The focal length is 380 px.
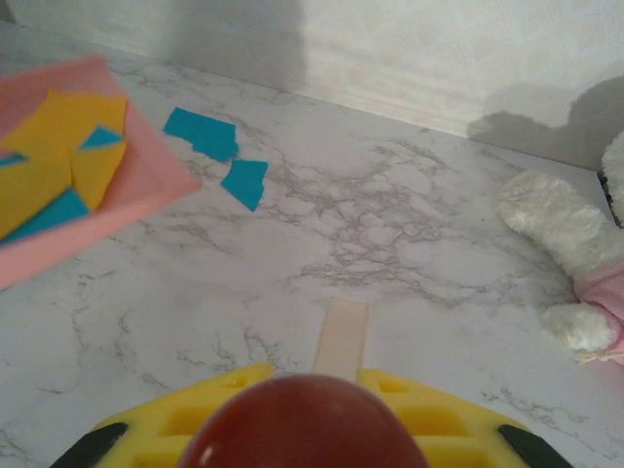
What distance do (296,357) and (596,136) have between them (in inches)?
18.63

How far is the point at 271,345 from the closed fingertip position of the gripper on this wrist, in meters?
0.238

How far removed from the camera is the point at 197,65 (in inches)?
19.71

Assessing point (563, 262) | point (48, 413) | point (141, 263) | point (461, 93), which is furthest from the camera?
point (461, 93)

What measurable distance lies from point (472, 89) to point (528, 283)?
240mm

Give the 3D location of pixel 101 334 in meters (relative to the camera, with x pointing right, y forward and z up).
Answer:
(-0.167, 0.303, -0.078)

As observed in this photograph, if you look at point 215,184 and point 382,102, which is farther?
point 382,102

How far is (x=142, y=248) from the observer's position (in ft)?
1.150

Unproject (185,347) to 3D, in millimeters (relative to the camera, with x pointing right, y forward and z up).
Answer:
(-102, 309, -89)

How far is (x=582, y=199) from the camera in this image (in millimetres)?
395

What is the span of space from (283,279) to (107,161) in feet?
0.638

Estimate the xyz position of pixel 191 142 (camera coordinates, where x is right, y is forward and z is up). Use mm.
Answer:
(-135, 432, 106)

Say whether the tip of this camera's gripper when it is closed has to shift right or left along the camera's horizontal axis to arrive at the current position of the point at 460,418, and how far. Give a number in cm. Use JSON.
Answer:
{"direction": "right", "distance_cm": 2.6}

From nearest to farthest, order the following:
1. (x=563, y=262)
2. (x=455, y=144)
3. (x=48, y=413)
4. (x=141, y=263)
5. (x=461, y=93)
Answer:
(x=48, y=413) < (x=141, y=263) < (x=563, y=262) < (x=461, y=93) < (x=455, y=144)

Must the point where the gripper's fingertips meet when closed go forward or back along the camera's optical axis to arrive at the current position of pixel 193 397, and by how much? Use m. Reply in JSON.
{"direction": "back", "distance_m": 0.020}

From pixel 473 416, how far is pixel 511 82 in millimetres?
486

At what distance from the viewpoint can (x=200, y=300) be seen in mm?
333

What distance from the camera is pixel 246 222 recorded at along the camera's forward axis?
1.263 feet

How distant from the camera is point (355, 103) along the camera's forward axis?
51.0 centimetres

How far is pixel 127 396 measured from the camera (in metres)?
0.282

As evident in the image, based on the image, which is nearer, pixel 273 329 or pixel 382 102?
pixel 273 329

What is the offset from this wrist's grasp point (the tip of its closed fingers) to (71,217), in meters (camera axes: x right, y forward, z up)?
(-0.114, 0.087, 0.045)

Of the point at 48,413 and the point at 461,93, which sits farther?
the point at 461,93

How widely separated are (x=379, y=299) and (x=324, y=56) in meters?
0.299

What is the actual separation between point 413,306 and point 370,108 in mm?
280

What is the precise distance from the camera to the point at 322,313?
0.346 metres

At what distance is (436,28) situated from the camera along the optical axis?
0.414 meters
